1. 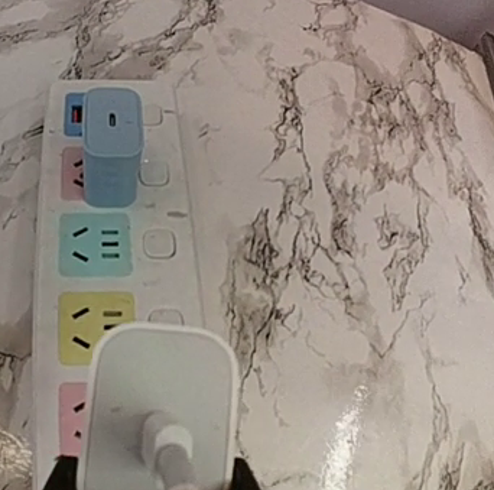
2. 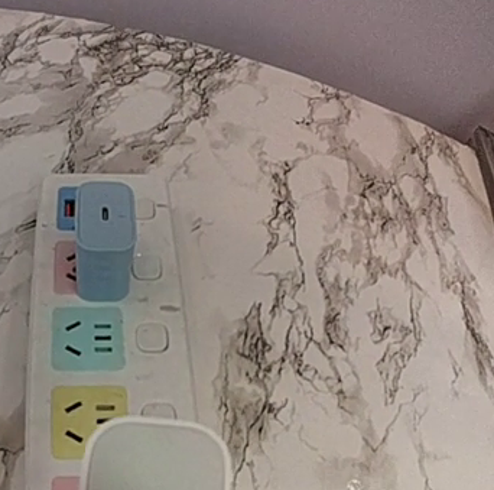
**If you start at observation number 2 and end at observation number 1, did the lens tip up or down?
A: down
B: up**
A

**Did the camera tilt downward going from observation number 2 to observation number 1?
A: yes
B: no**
A

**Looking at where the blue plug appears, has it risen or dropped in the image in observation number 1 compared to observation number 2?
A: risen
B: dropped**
A

